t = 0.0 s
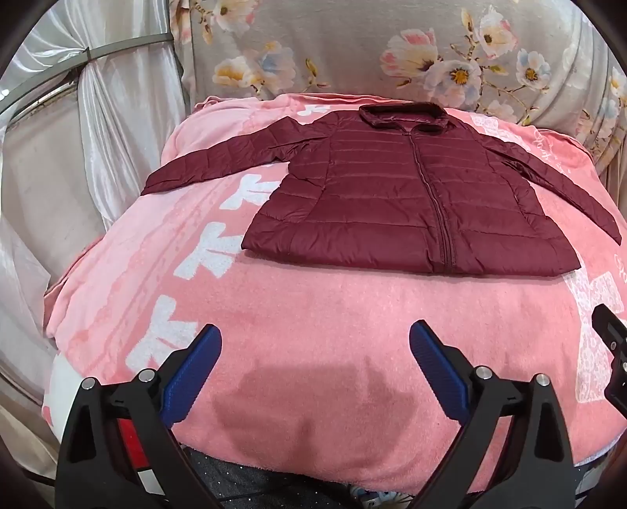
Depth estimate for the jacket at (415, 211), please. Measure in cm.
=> 29.4
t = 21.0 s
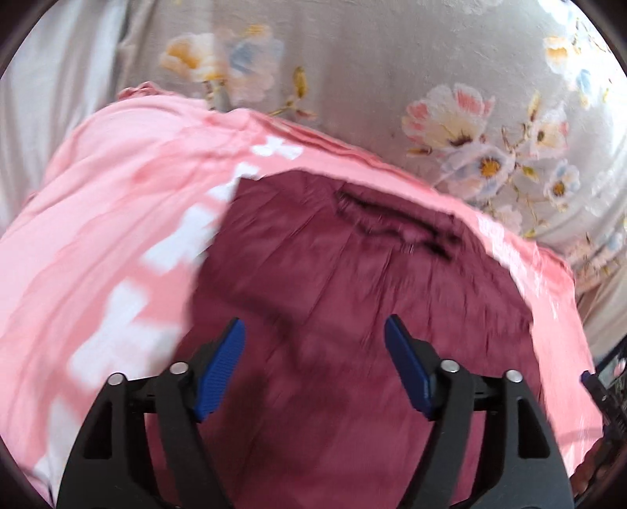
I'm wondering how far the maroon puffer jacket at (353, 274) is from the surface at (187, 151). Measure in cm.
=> 32.8
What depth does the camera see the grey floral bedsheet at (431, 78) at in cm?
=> 31.6
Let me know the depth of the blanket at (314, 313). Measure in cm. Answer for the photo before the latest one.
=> 24.9
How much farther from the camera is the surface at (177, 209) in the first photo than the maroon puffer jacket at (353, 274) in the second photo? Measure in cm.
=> 13.9
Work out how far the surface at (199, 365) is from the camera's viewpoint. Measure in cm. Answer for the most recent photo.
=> 7.4
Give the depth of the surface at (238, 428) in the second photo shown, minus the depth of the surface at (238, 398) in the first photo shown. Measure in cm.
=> -5.5
